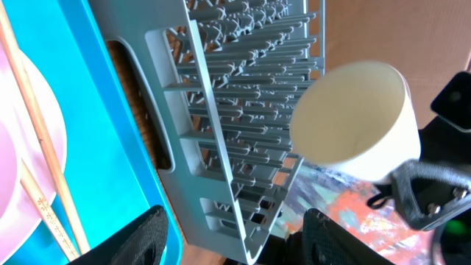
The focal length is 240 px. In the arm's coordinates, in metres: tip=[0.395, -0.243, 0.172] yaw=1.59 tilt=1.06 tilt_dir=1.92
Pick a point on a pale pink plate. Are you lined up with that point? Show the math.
Pale pink plate: at (20, 220)
Spot straight below the gripper: (55, 161)
Gap right in the picture ≈ -0.021 m
Gap up in the picture ≈ -0.040 m
Picture right, in the arm's axes = (cos(yaw), sin(yaw)) = (cos(1.59), sin(1.59)) = (-0.019, 1.000)
Picture up, in the arm's axes = (-sin(yaw), cos(yaw)) = (-1.000, -0.019)
Move = gap right × picture right + gap up × picture up = -0.021 × (-0.019, 1.000) + (-0.040) × (-1.000, -0.019) = (0.040, -0.020) m
Goal = tip + move = (0.395, -0.243) + (0.040, -0.020) = (0.435, -0.263) m
Distance to move = √(0.040² + (-0.020)²) = 0.045 m
Lined up (within 0.02 m)? 0.045 ≥ 0.02, so no
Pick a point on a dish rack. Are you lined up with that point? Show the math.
Dish rack: at (224, 65)
Spot straight below the gripper: (55, 161)
Gap right in the picture ≈ 0.139 m
Gap up in the picture ≈ 0.076 m
Picture right, in the arm's axes = (cos(yaw), sin(yaw)) = (cos(1.59), sin(1.59)) = (-0.019, 1.000)
Picture up, in the arm's axes = (-sin(yaw), cos(yaw)) = (-1.000, -0.019)
Move = gap right × picture right + gap up × picture up = 0.139 × (-0.019, 1.000) + 0.076 × (-1.000, -0.019) = (-0.079, 0.138) m
Goal = tip + move = (0.395, -0.243) + (-0.079, 0.138) = (0.316, -0.105) m
Distance to move = √((-0.079)² + 0.138²) = 0.159 m
Lined up (within 0.02 m)? 0.159 ≥ 0.02, so no
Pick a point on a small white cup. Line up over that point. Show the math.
Small white cup: at (354, 133)
Spot straight below the gripper: (55, 161)
Gap right in the picture ≈ 0.087 m
Gap up in the picture ≈ 0.025 m
Picture right, in the arm's axes = (cos(yaw), sin(yaw)) = (cos(1.59), sin(1.59)) = (-0.019, 1.000)
Picture up, in the arm's axes = (-sin(yaw), cos(yaw)) = (-1.000, -0.019)
Move = gap right × picture right + gap up × picture up = 0.087 × (-0.019, 1.000) + 0.025 × (-1.000, -0.019) = (-0.027, 0.087) m
Goal = tip + move = (0.395, -0.243) + (-0.027, 0.087) = (0.368, -0.156) m
Distance to move = √((-0.027)² + 0.087²) = 0.091 m
Lined up already (within 0.02 m)? 0.091 ≥ 0.02, so no
